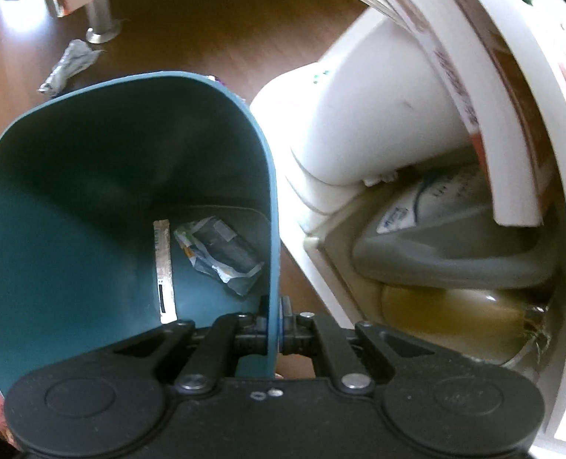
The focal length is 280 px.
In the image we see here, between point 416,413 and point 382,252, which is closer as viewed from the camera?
point 416,413

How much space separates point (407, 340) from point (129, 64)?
55.0 centimetres

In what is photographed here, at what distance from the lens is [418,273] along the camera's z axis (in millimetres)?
284

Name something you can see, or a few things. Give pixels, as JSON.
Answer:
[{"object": "teal bin", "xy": [96, 193]}]

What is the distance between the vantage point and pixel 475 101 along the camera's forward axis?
5.58 inches

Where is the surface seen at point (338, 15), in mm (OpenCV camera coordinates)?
(147, -568, 546)

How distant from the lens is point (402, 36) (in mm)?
180

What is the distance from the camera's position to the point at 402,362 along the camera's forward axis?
61 millimetres

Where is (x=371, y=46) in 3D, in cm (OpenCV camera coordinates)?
(9.2, -19.3, 22.8)

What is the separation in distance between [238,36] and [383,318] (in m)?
0.603

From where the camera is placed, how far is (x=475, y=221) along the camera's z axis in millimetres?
226

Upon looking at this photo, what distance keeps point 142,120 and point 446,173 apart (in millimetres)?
395

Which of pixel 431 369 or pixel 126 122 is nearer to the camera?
pixel 431 369

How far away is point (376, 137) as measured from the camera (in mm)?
292

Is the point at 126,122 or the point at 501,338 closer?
the point at 126,122

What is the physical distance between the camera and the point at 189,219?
0.905ft

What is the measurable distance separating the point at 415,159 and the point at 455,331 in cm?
22.8

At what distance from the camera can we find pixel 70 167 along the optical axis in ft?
0.509
